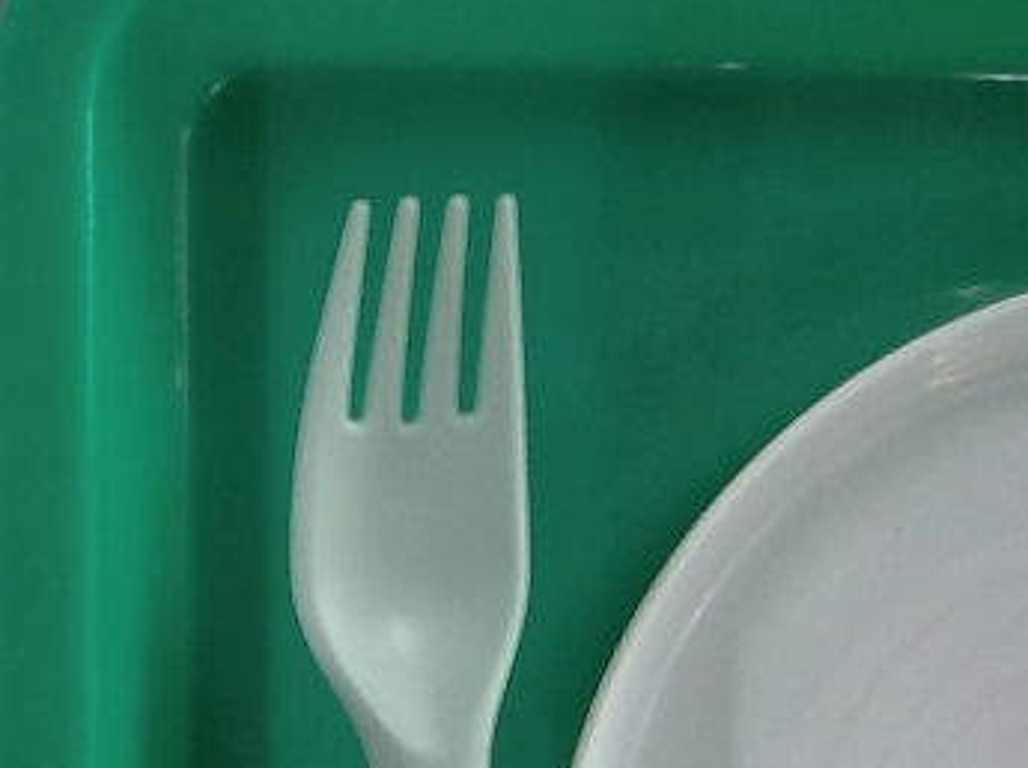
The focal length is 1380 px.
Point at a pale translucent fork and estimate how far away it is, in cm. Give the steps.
Pixel: (409, 507)
Edge pixels: (308, 635), (516, 635)
Apparent size = 516 - 308 = 208 px
Actual size: about 2.6 cm
Depth = focal length * actual size / apparent size = 1380 * 2.6 / 208 = 17.2 cm
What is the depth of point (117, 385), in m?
0.181
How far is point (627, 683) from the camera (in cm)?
19.3
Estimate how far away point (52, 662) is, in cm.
17.0
